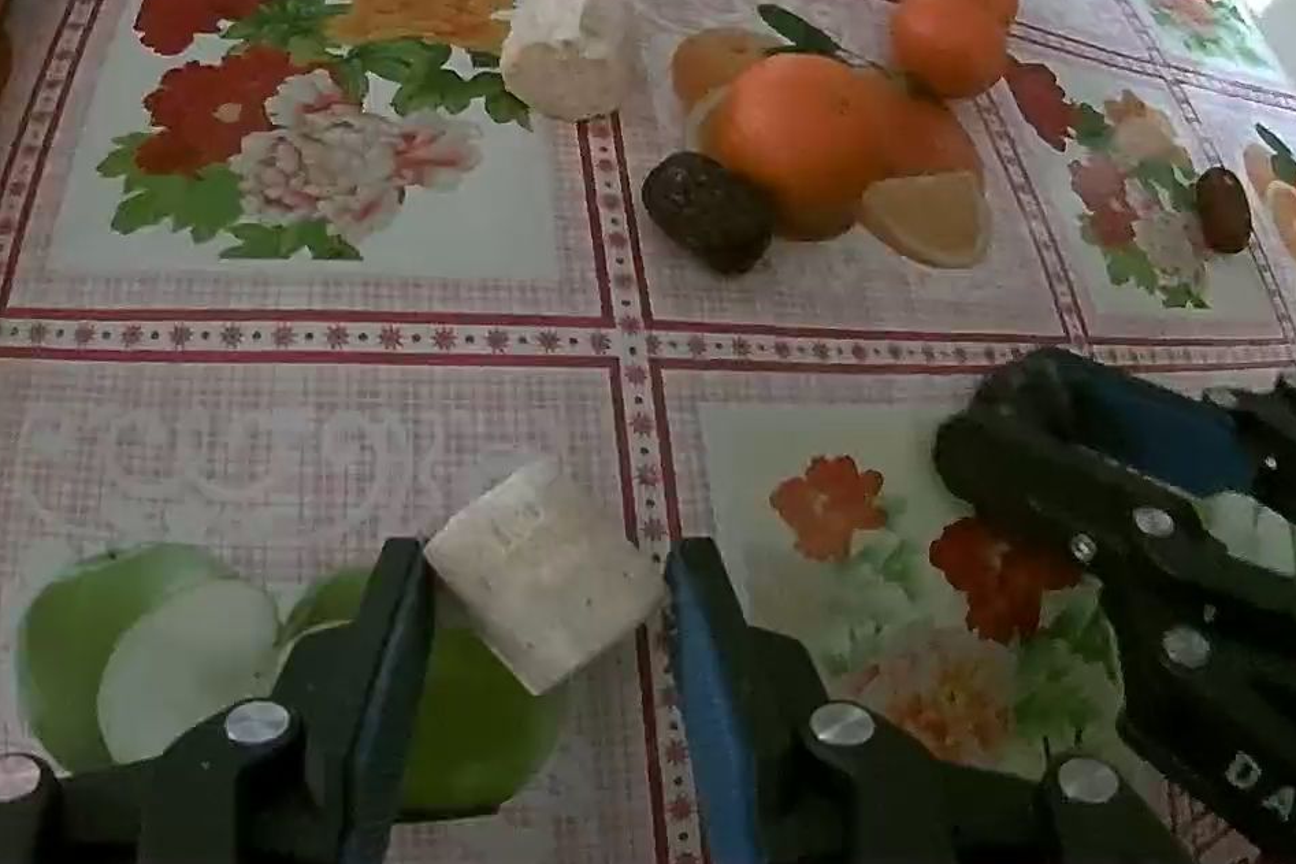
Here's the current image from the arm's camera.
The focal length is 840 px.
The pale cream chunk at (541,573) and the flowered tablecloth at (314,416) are two inches apart.
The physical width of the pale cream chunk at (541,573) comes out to one inch.
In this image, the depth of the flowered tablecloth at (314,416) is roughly five inches.
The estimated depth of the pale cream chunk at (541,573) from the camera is four inches.
